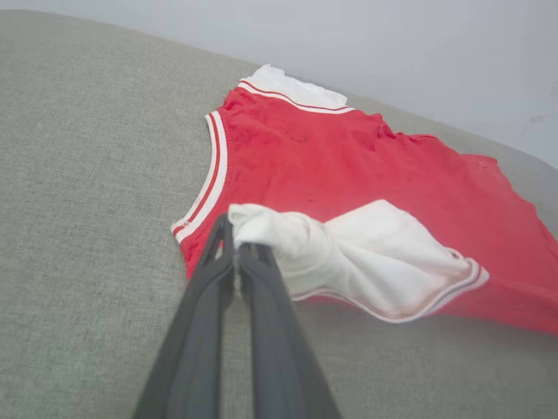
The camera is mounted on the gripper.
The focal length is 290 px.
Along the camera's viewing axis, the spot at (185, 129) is 10.8 in out.
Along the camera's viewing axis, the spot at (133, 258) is 7.4 in out.
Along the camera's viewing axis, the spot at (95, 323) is 6.3 in out.
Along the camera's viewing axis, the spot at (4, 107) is 8.7 in out.
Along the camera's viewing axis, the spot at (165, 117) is 10.9 in out.
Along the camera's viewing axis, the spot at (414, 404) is 8.3 in out.
